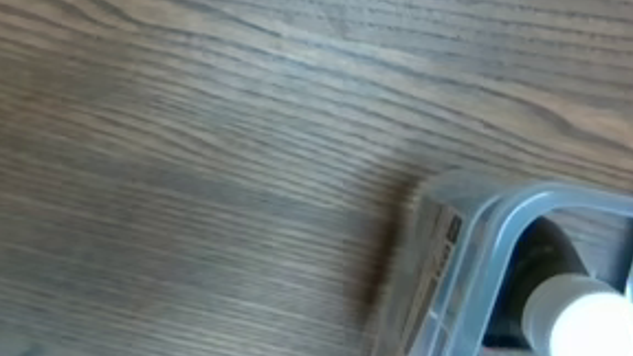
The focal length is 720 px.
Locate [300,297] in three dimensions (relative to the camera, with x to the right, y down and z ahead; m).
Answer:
(-0.009, 0.054, 0.325)

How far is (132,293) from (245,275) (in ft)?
0.166

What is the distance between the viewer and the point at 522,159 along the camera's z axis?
335 mm

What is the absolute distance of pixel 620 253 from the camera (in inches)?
13.86

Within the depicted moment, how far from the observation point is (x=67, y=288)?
0.303 meters

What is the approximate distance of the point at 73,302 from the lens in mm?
305

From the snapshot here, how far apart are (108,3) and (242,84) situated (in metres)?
0.065

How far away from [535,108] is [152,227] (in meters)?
0.176

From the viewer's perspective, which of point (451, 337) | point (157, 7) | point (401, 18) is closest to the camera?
point (451, 337)

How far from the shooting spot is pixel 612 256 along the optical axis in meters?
0.352

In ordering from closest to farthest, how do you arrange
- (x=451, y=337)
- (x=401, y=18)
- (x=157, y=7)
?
(x=451, y=337), (x=157, y=7), (x=401, y=18)

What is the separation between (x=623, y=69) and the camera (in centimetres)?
33.7

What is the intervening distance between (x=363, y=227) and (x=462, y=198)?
5.6cm

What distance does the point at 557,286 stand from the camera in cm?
22.9

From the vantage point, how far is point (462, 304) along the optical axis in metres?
0.237

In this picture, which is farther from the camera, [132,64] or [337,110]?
[337,110]

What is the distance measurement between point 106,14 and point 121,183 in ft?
0.235

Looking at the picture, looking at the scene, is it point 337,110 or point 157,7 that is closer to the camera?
point 157,7

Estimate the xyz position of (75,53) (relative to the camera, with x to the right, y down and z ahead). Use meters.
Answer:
(-0.101, -0.052, 0.288)

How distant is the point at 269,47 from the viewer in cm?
30.4

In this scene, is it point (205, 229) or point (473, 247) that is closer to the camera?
point (473, 247)

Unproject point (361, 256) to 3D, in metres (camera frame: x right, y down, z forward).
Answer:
(0.019, 0.035, 0.328)
